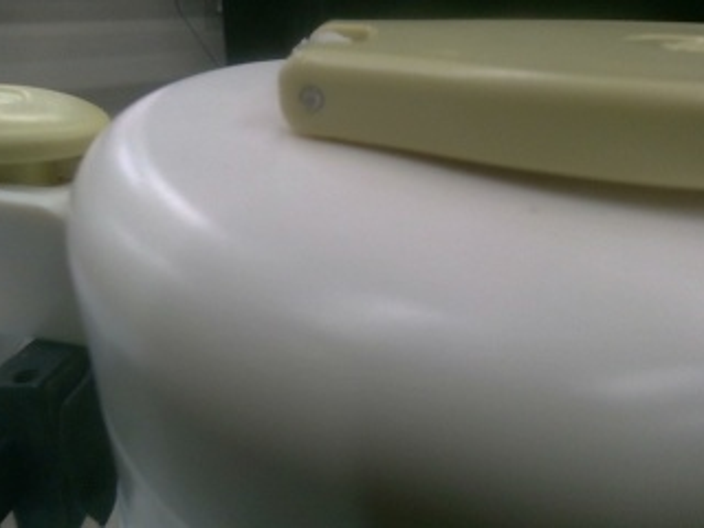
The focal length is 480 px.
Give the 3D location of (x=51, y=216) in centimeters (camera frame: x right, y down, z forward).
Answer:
(-4.1, -0.6, 6.3)

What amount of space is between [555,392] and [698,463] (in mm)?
13

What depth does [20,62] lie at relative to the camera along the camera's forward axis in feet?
3.60

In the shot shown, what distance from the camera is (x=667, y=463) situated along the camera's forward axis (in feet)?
0.13

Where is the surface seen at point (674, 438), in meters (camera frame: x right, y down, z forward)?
(0.027, 0.015, 0.041)

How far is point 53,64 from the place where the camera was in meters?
1.15

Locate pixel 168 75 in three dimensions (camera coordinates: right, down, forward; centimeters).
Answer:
(-53.0, -54.3, 135.5)

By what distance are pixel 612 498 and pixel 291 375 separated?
0.097 feet

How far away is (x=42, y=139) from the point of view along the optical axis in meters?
0.06

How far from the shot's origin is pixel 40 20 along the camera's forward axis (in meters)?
1.09

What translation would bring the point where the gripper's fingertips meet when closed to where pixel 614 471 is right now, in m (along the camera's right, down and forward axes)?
(0.017, 0.010, -0.073)

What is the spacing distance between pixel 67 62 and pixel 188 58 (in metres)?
0.33

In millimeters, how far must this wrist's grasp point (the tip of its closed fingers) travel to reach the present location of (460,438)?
72

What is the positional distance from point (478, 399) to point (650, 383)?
0.01 m

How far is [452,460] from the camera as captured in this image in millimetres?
43

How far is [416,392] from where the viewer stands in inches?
1.69

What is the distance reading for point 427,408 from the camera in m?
0.04

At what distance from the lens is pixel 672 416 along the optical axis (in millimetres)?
41

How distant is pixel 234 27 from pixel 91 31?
1.177 ft
